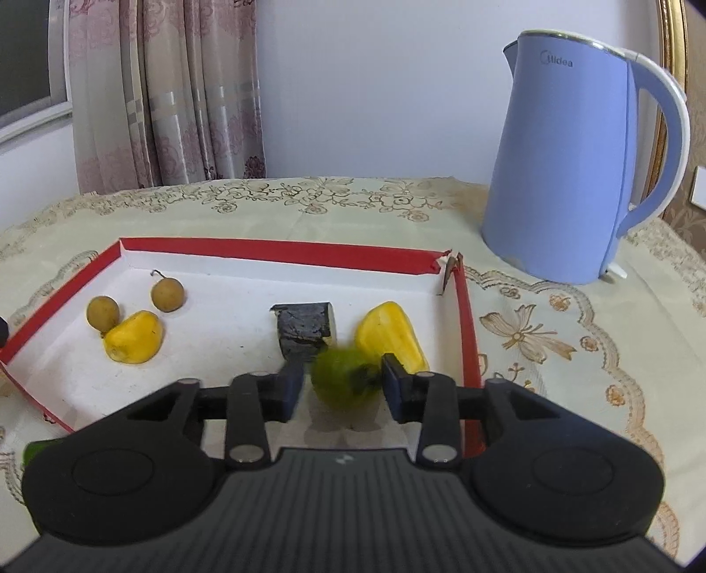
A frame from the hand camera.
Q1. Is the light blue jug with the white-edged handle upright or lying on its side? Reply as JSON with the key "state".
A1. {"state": "upright"}

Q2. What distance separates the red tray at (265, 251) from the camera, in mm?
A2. 261

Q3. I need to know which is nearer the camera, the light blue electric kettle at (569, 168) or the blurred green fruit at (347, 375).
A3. blurred green fruit

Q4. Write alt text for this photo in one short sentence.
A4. A black gripper holds a round green item over a shallow white box with a red rim, with a light blue jug behind it on a patterned tablecloth.

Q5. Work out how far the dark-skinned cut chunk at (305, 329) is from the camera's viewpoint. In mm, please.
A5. 178

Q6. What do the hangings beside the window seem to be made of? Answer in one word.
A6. Fabric

